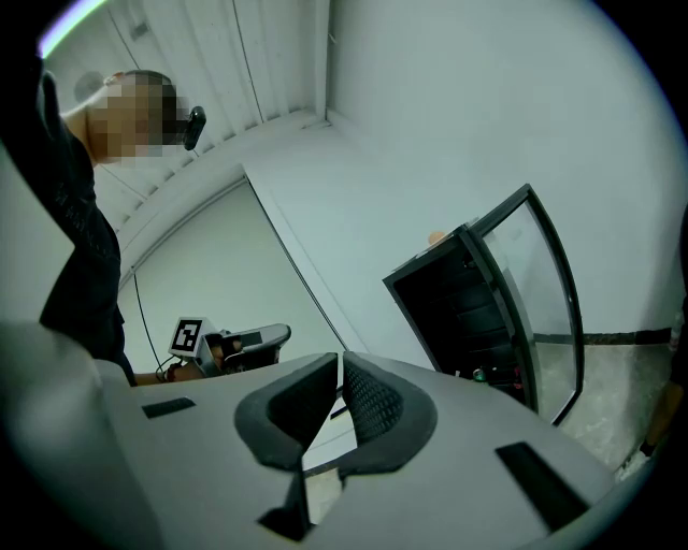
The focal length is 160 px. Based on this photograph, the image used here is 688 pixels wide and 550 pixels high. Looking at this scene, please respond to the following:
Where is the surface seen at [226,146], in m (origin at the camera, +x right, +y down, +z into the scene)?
(-1.125, -1.208, 1.103)

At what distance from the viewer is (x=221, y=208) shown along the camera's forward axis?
1265 millimetres

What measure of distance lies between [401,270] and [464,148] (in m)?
0.821

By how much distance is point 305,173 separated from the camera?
119.7 cm

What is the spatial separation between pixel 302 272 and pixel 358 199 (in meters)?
0.697

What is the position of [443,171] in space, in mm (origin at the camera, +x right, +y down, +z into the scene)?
(629, -649, 839)

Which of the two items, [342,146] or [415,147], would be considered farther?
[342,146]

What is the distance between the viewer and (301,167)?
120.9 centimetres

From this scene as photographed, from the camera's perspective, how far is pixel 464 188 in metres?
0.784

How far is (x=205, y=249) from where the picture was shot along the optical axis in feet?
3.877

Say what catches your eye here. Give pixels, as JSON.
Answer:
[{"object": "open fridge", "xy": [469, 313]}]

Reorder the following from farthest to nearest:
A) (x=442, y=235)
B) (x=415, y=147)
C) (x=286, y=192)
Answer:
(x=286, y=192), (x=415, y=147), (x=442, y=235)

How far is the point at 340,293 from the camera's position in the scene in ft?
3.381

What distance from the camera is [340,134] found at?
52.56 inches

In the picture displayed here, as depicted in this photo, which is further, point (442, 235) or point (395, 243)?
point (395, 243)

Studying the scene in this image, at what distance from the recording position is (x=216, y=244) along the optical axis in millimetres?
1201

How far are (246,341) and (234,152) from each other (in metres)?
1.781

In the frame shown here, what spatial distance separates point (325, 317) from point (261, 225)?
3.051 feet
